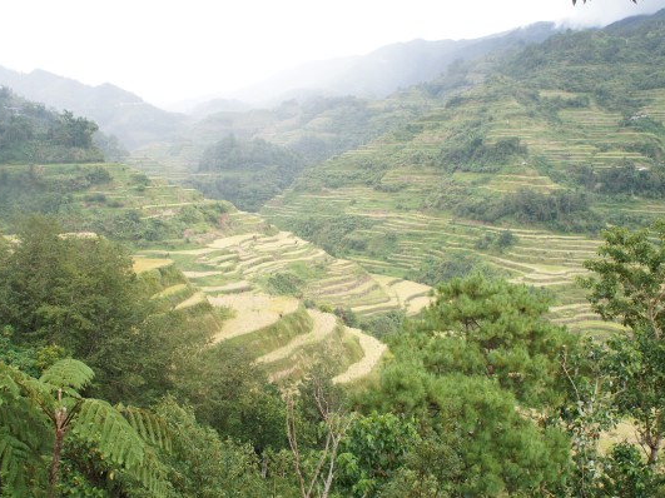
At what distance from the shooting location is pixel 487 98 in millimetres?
75036

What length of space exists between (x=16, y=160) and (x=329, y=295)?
32687 mm

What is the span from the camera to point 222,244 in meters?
40.1

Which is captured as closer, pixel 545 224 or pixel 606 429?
pixel 606 429

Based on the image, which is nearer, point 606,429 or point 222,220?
point 606,429

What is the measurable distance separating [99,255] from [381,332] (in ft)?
62.2

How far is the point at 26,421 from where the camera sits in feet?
9.21

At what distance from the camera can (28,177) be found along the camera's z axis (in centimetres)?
3962

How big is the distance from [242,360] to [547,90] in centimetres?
7880

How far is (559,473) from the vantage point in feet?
21.6

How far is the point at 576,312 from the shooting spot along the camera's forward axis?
108 ft

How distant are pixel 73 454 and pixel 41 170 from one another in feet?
146

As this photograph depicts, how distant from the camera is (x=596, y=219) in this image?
44651mm

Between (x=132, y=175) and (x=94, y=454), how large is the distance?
45.8 m

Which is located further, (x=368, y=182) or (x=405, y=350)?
(x=368, y=182)

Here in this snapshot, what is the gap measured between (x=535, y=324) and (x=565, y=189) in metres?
44.9

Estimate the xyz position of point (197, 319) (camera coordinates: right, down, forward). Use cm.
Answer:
(-483, 253, 1667)

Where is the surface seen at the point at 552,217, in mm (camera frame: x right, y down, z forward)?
(21105, -3058, 45740)

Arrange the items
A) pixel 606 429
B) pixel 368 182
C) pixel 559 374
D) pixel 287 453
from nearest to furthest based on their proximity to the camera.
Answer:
pixel 287 453 → pixel 606 429 → pixel 559 374 → pixel 368 182

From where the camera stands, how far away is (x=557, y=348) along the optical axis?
27.7ft

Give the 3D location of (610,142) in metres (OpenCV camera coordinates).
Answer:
(33.83, -13.04, 58.32)

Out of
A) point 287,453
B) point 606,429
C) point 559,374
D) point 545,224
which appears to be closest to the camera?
point 287,453

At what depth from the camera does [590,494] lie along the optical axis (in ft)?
21.6
